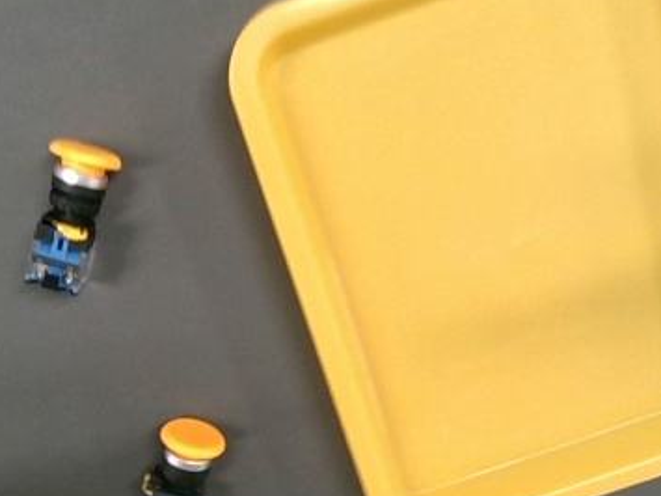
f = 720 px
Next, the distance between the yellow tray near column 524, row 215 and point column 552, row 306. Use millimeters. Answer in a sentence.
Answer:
I'd say 60 millimetres.
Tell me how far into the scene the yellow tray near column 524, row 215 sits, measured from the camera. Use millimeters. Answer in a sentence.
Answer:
The yellow tray near column 524, row 215 sits about 443 millimetres away.
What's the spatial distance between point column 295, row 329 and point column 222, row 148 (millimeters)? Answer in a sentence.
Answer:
I get 115 millimetres.
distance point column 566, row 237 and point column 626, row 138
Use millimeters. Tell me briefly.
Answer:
64 millimetres
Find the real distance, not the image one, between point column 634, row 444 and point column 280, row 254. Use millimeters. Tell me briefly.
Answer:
Just about 254 millimetres.
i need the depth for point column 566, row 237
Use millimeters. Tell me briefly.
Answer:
Depth: 450 millimetres.
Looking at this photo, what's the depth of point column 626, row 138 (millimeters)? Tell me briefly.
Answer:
Approximately 445 millimetres.
